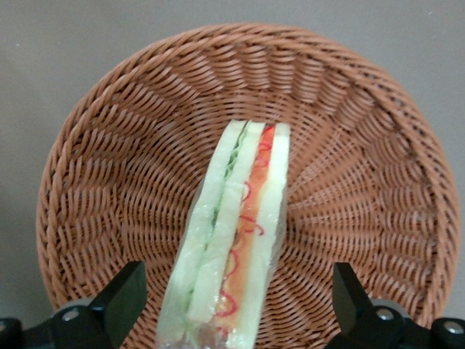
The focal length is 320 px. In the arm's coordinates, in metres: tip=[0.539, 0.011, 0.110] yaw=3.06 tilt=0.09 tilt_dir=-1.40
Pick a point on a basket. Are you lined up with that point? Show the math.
Basket: at (372, 201)
Where the gripper would land: (242, 266)
Gap right in the image ≈ 0.097 m
Gap up in the image ≈ 0.015 m
Image right, in the arm's axes = (cos(yaw), sin(yaw)) = (cos(3.06), sin(3.06)) = (-0.997, 0.082)
Image up, in the arm's axes = (-sin(yaw), cos(yaw)) = (-0.082, -0.997)
Move = gap right × image right + gap up × image up = 0.097 × (-0.997, 0.082) + 0.015 × (-0.082, -0.997) = (-0.098, -0.007) m
Goal = tip + move = (0.539, 0.011) + (-0.098, -0.007) = (0.441, 0.004) m
Distance to move = √((-0.098)² + (-0.007)²) = 0.098 m
Lined up (within 0.02 m)? 0.098 ≥ 0.02, so no
